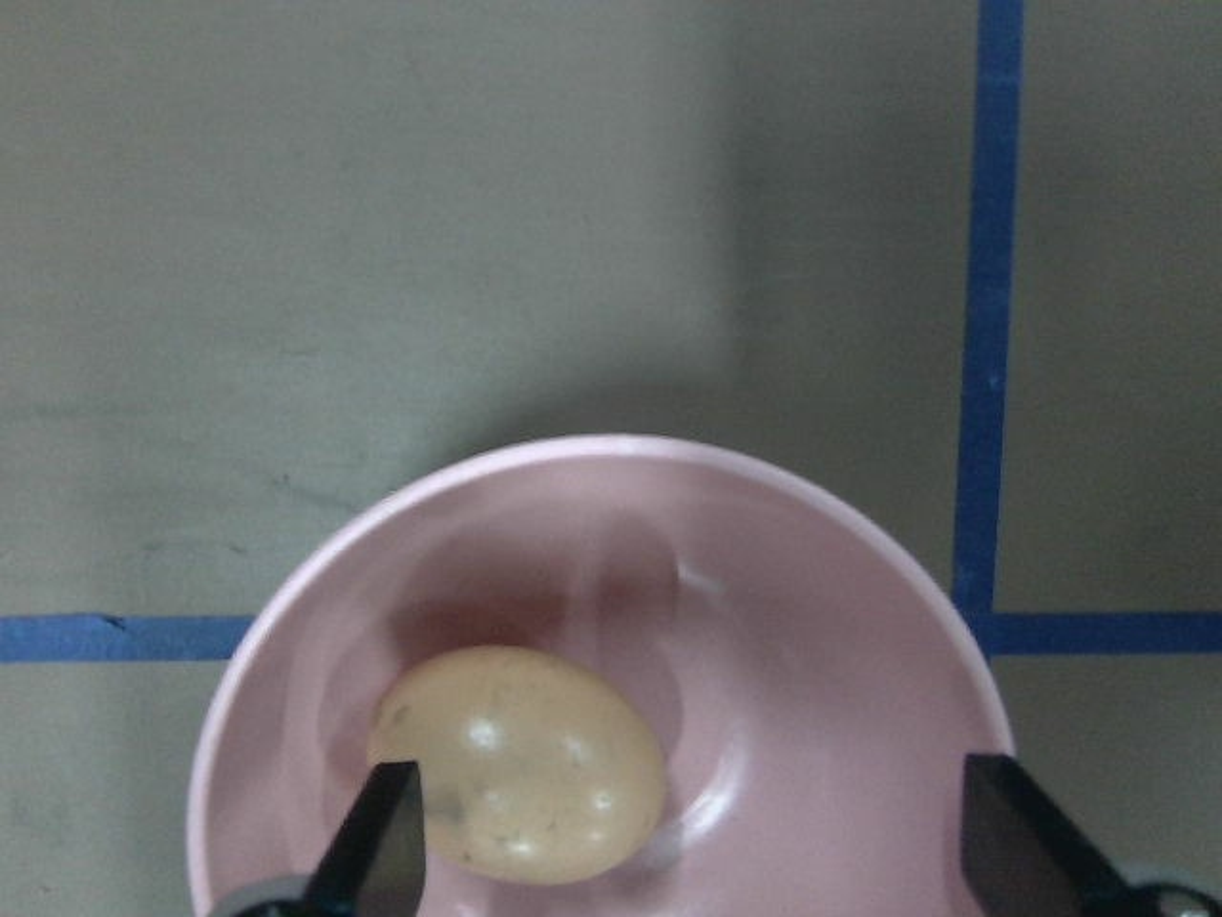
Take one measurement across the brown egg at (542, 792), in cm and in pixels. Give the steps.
Actual span ≈ 5.1 cm
Endpoints: (447, 654), (598, 872)
Span in the image = sqrt((598 - 447)^2 + (872 - 654)^2) = 265 px
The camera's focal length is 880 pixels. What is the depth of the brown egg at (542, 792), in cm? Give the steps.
Depth = focal length * actual span / span in the image = 880 * 5.1 / 265 = 16.9 cm
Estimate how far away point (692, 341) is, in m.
0.19
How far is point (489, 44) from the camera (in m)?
0.18
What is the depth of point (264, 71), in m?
0.18
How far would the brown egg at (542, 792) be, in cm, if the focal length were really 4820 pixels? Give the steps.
Depth = focal length * actual span / span in the image = 4820 * 5.1 / 265 = 92.8 cm
